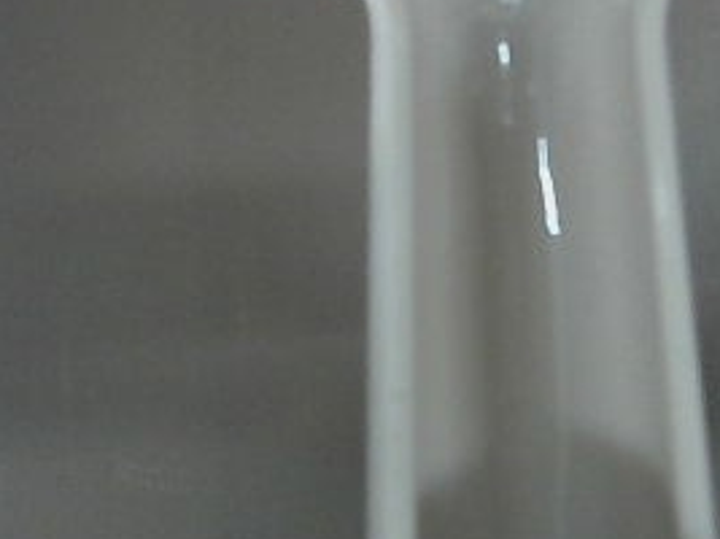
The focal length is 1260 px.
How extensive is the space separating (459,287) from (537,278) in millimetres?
10

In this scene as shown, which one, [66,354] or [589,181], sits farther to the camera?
[66,354]

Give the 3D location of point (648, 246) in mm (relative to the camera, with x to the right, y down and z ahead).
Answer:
(30, -2, 131)

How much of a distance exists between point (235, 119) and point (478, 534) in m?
0.141

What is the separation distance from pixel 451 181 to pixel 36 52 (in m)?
0.139

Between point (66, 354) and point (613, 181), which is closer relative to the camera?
point (613, 181)

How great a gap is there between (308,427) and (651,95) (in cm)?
14.6

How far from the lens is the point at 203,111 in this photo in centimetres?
25.5

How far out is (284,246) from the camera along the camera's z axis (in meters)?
0.258

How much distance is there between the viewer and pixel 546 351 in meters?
0.139

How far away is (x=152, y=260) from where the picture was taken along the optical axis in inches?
10.11

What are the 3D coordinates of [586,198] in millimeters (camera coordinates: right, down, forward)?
(25, -8, 139)

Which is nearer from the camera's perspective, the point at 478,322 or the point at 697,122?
the point at 478,322

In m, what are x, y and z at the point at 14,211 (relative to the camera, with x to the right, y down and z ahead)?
(-0.068, -0.012, 0.254)

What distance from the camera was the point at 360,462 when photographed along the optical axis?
26.4 cm

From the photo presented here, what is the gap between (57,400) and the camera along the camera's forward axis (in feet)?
0.848

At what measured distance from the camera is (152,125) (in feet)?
0.834

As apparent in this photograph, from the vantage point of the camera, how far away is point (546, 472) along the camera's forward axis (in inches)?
5.35

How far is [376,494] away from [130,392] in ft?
0.485

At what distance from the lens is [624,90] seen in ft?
0.446

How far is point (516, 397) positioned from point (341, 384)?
0.125m
